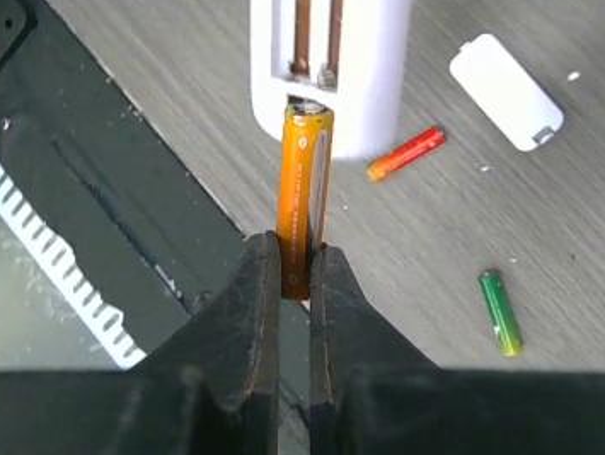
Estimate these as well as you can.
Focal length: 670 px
Q1. How far is pixel (493,305) from where the picture was taken in centimetres? No need to be exact. Format: JSON
A1. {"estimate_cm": 34}

Q2. What's the depth of pixel (104,224) in this frame in centimetres? No need to be exact. Format: JSON
A2. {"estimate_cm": 42}

Q3. For this image, determine the depth of pixel (450,80). Answer in centimetres. No need to be exact. Format: JSON
A3. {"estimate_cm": 34}

Q4. Give the depth of pixel (329,227) relative to the camera. Answer in centimetres. No need to be exact. Format: JSON
A4. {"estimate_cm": 37}

